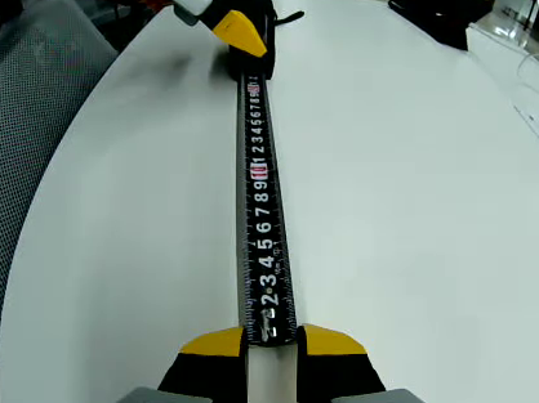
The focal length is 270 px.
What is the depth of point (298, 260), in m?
0.150
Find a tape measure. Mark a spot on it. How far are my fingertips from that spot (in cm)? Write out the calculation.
Where the fingertips would meet: at (281, 318), depth ≈ 12.5 cm
Tape measure: at (266, 296), depth ≈ 12.0 cm
Ahead = object depth - fingertip depth = 12.0 - 12.5 = -0.5 cm
Right of the fingertips ≈ -0.7 cm
Down from the fingertips ≈ -1.4 cm
Straight-line distance = √(ahead² + right² + down²) = √((-0.5)² + (-0.7)² + (-1.4)²) = 1.6 cm
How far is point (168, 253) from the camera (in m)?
0.151
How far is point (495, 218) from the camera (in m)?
0.165
